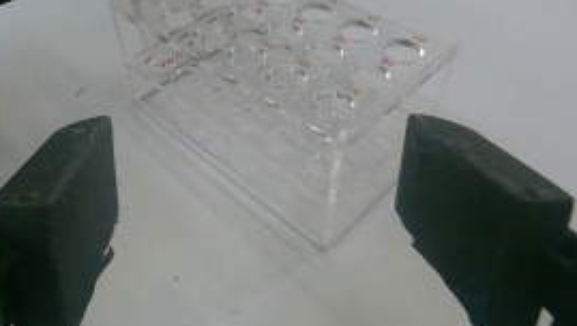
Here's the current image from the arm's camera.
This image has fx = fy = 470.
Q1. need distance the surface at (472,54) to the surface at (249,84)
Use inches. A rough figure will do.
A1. 8 inches

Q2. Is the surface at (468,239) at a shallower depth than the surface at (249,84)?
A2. yes

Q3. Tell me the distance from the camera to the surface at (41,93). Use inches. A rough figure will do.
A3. 11 inches

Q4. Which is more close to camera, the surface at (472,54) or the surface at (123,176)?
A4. the surface at (123,176)

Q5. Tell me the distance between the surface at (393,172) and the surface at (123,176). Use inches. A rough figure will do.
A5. 6 inches

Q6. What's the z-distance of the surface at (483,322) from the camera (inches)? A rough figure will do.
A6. 3 inches

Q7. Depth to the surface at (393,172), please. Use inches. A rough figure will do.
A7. 10 inches

